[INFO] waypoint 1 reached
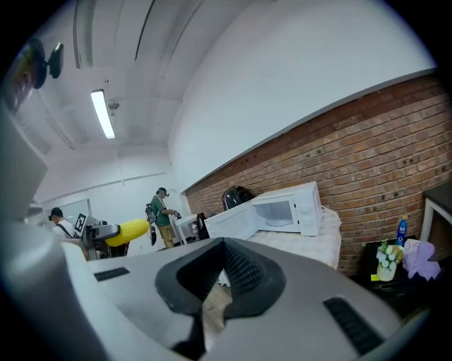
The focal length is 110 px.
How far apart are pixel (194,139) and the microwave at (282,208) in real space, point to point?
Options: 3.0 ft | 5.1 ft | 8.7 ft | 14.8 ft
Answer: 5.1 ft
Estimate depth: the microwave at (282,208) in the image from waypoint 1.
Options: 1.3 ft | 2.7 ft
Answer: 2.7 ft
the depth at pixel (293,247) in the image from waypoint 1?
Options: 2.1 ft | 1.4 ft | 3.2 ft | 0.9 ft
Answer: 1.4 ft
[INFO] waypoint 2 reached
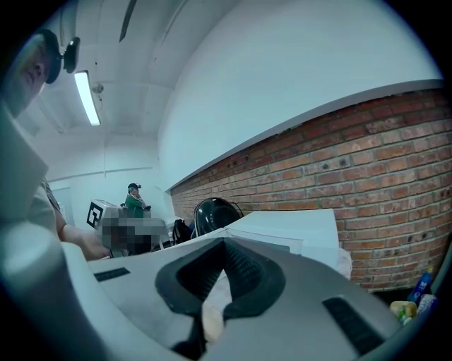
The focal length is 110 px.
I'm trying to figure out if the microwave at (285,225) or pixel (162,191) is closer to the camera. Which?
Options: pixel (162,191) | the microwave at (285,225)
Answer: the microwave at (285,225)
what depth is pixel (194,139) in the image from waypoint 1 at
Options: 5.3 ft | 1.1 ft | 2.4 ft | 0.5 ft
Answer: 5.3 ft
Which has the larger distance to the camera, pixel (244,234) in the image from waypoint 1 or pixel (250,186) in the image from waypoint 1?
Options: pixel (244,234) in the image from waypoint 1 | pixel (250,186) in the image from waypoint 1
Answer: pixel (250,186) in the image from waypoint 1
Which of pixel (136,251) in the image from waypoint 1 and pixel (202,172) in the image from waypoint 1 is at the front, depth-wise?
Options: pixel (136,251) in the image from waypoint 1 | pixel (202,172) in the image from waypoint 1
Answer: pixel (202,172) in the image from waypoint 1
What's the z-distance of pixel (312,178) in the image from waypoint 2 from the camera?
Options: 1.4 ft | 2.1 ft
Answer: 1.4 ft
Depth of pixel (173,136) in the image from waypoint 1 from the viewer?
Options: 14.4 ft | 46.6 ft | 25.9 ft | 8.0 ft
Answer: 8.0 ft
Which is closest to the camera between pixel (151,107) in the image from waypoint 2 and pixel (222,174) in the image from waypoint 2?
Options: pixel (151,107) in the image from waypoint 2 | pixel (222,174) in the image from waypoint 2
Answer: pixel (222,174) in the image from waypoint 2
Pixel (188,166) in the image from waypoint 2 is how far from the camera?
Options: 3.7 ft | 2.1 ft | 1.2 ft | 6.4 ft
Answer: 3.7 ft
